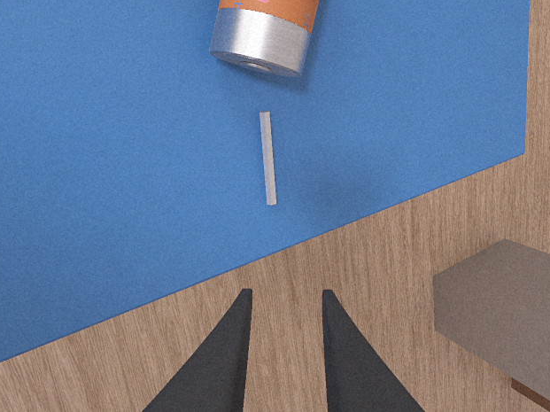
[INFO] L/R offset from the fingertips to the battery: 0.2 inches left.
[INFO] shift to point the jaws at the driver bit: 0.3 inches left, 0.3 inches up.
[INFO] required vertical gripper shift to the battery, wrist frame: 2.7 inches up.
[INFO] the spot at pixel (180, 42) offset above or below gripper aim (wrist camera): 2.1 inches up.
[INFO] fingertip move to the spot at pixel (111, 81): 2.3 inches left, 1.7 inches up, 2.2 inches forward.
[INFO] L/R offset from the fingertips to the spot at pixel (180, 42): 1.5 inches left.
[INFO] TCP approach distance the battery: 2.3 inches.
